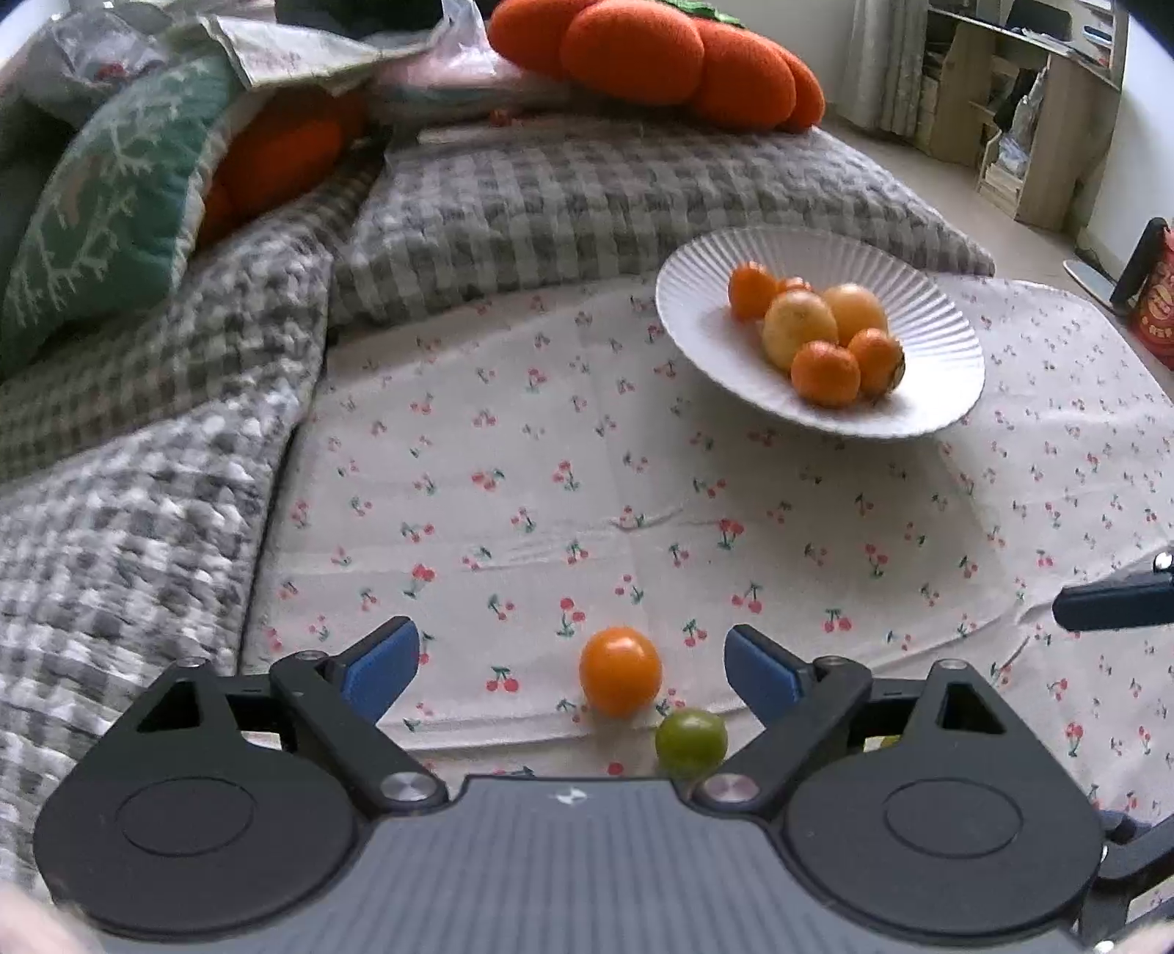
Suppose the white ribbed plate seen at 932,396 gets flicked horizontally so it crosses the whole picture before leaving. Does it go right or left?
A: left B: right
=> A
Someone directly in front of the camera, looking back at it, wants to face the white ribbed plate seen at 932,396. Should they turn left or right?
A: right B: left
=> B
